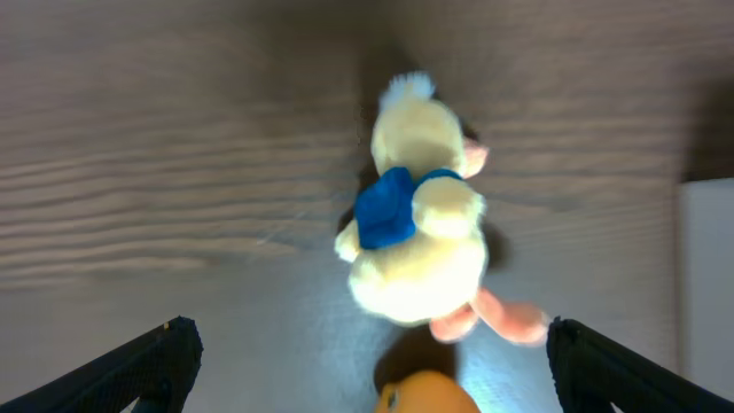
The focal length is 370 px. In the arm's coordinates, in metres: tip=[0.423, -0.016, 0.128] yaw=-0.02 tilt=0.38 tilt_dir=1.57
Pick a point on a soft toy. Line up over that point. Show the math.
Soft toy: pixel (411, 244)
Going straight down, the gripper lands at: (369, 264)
Gap right in the picture: about 0.020 m
Gap up in the picture: about 0.010 m
Picture right, in the arm's axes = (cos(yaw), sin(yaw)) = (cos(-0.02), sin(-0.02)) = (1.000, -0.020)
Picture up, in the arm's axes = (-sin(yaw), cos(yaw)) = (0.020, 1.000)
Move = gap right * picture right + gap up * picture up = 0.020 * (1.000, -0.020) + 0.010 * (0.020, 1.000) = (0.020, 0.010) m
Goal = tip + move = (0.423, -0.016) + (0.020, 0.010) = (0.443, -0.006) m
Length of the move = sqrt(0.020^2 + 0.010^2) = 0.022 m
Already lined up (within 0.02 m)? 0.022 >= 0.02, so no
